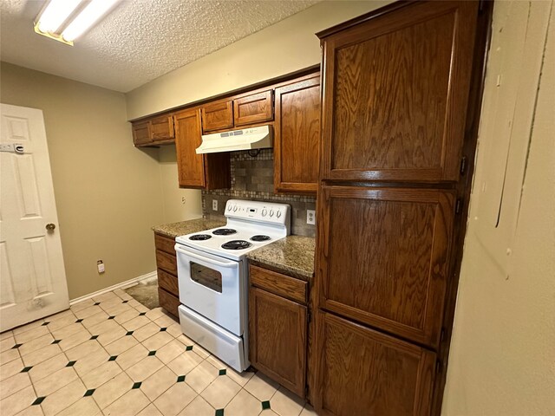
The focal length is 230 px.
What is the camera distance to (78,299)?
2623 millimetres

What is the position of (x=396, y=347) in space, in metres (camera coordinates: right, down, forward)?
(0.54, 0.63, 1.02)

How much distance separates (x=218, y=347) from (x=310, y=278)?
41.2 inches

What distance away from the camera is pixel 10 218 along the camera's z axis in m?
2.11

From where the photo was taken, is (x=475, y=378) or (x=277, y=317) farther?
(x=277, y=317)

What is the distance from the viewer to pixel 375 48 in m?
0.93

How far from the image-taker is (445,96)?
2.69ft

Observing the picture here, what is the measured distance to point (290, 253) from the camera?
5.04 ft

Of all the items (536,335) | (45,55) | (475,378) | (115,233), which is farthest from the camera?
(115,233)

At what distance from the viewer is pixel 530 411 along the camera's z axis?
372 mm

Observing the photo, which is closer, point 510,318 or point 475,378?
point 510,318

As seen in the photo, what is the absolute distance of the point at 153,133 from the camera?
2.59 meters

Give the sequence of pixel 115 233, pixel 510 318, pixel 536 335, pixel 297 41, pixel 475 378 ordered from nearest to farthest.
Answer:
1. pixel 536 335
2. pixel 510 318
3. pixel 475 378
4. pixel 297 41
5. pixel 115 233

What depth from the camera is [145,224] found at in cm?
313

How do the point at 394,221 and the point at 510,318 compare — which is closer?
the point at 510,318

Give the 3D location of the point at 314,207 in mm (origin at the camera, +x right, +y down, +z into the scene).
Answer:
(303, -4, 1853)

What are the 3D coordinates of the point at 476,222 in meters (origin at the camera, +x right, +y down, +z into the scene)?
(0.68, 0.05, 0.77)

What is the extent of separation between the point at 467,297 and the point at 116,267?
3507 millimetres

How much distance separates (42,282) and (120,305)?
76 centimetres

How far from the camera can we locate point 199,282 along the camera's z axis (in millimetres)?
1812

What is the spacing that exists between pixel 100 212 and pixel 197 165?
5.05ft

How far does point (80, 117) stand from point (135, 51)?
125 centimetres

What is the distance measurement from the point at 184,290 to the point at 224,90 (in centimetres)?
172
